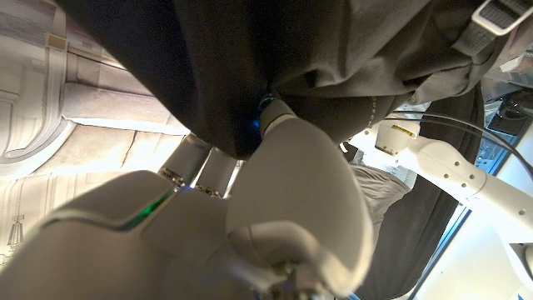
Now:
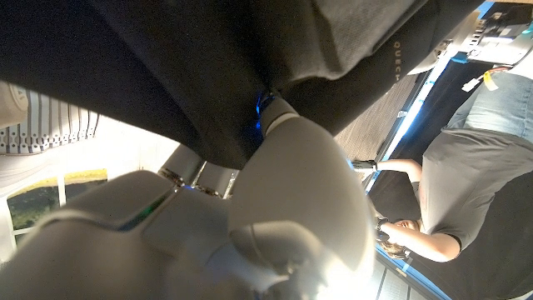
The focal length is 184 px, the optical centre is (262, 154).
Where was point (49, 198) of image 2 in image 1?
out of view
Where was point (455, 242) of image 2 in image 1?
hidden
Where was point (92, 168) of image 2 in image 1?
out of view
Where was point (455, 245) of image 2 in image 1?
hidden
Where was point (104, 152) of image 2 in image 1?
out of view
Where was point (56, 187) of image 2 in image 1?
out of view
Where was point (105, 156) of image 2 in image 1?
out of view
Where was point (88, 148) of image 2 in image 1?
out of view
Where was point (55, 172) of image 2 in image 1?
out of view
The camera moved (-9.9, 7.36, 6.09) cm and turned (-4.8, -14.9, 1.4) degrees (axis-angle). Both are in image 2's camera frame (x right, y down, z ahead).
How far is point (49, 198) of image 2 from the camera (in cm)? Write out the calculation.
In image 1: out of view, so can't triangulate
Depth by eye ≈ 44.4 cm
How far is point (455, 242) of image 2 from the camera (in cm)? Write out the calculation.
In image 1: hidden, so can't triangulate
Depth by eye ≈ 104.1 cm
